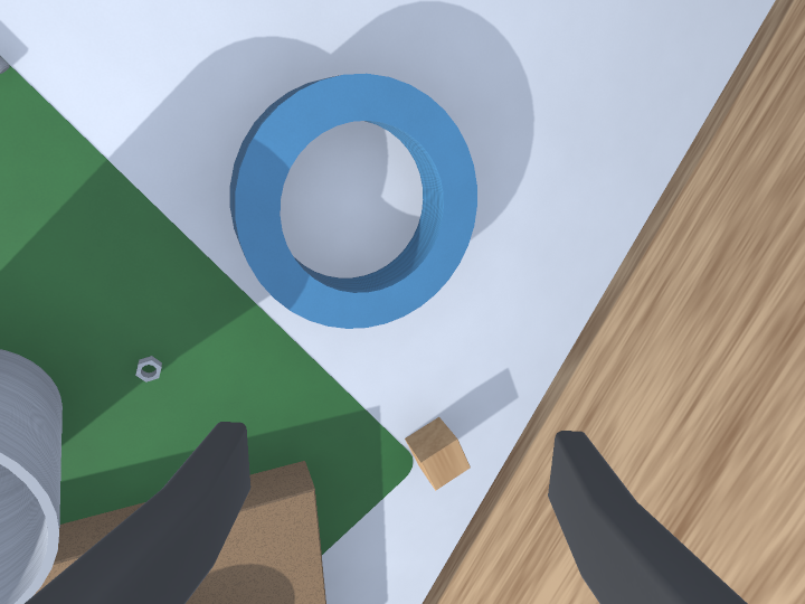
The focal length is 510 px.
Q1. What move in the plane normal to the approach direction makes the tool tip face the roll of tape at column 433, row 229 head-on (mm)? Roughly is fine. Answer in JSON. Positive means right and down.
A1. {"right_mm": 14, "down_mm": -35}

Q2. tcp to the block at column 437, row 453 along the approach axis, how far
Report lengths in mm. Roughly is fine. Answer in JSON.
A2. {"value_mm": 147}

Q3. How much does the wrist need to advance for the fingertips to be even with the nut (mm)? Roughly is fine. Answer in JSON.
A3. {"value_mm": 109}

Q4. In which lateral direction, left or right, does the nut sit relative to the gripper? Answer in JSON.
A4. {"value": "left"}

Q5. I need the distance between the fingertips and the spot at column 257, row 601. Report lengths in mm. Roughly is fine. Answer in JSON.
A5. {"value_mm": 208}

